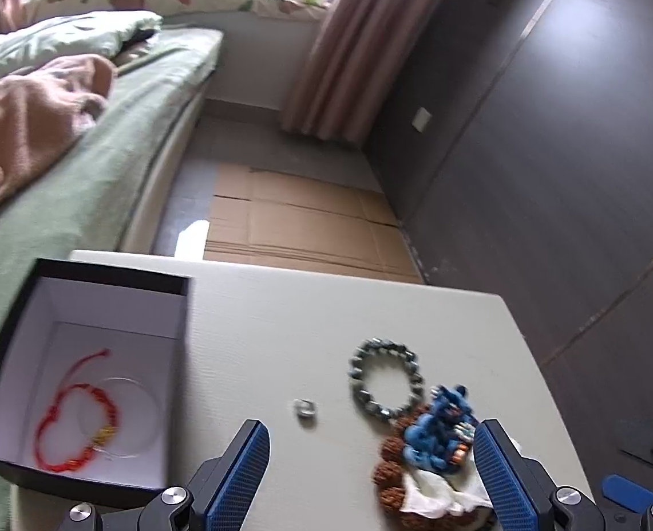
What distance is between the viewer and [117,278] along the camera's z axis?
176 mm

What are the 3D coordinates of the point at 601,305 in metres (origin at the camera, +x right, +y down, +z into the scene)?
(0.531, 0.054, 0.532)

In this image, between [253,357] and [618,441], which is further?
[253,357]

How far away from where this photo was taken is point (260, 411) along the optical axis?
20.1 cm

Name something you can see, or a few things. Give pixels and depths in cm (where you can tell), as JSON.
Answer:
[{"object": "red cord bracelet", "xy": [75, 420]}, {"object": "small ring", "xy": [305, 409]}, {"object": "black box", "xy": [80, 374], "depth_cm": 17.1}, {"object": "dark bead bracelet", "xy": [386, 380]}, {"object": "clear bangle", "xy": [129, 417]}]

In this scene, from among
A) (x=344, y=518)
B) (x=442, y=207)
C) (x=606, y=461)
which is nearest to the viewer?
(x=344, y=518)

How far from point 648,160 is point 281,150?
134.1 centimetres

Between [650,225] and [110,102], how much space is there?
95.8cm

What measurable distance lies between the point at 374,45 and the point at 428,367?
1484mm

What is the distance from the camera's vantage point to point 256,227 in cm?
106.1

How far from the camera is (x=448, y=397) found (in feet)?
0.72

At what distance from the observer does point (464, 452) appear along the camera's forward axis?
0.18 metres

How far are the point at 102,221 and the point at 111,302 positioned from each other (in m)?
0.20

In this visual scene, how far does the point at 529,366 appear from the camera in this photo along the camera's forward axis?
305 millimetres

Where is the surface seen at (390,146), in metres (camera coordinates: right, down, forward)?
(0.266, -0.538, 1.498)

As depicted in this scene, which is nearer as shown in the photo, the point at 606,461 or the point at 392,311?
the point at 392,311

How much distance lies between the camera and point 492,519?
0.578 ft

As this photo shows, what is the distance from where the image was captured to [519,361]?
30.7 centimetres
